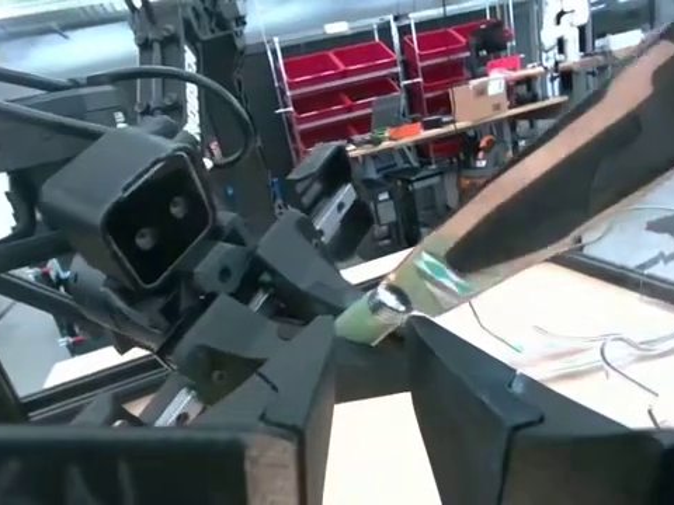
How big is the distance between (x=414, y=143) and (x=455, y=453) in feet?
10.25

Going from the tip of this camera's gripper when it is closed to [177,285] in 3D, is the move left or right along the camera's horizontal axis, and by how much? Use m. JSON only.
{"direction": "left", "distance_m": 0.071}

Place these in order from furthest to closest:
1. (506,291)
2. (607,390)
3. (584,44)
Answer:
(584,44) > (506,291) > (607,390)

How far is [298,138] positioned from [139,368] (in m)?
3.31

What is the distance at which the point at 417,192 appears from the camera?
2.98m

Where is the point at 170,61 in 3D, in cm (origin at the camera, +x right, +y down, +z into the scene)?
(-12.8, -14.7, 34.7)

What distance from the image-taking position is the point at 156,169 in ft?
0.53

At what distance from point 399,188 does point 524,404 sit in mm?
2872

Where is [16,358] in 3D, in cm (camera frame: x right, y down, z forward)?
(-174.7, 57.8, 242.5)

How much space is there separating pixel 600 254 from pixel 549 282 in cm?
7.7

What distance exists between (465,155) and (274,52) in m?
1.71

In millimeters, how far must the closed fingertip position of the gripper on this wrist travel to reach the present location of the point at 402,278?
16

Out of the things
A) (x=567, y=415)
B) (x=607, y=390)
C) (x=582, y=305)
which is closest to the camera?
(x=567, y=415)

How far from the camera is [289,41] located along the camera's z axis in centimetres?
370.4

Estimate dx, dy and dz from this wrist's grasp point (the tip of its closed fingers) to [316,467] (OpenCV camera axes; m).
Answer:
(-0.012, 0.017, -0.035)

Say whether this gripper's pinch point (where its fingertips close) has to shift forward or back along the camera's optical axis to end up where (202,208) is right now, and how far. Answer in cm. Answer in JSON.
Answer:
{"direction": "forward", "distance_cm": 7.2}

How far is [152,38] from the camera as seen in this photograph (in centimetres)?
34.9

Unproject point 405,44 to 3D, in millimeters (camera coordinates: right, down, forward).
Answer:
(591, -1810, 3958)

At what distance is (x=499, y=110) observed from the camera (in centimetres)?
305.8

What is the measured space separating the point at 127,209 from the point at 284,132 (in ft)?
12.28

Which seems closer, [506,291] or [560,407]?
[560,407]

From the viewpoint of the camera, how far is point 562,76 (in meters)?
3.15

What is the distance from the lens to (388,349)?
13.8 centimetres

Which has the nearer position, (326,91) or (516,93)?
(516,93)

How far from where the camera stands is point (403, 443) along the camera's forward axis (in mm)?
387

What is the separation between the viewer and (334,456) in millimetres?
390

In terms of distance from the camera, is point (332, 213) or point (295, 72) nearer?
point (332, 213)
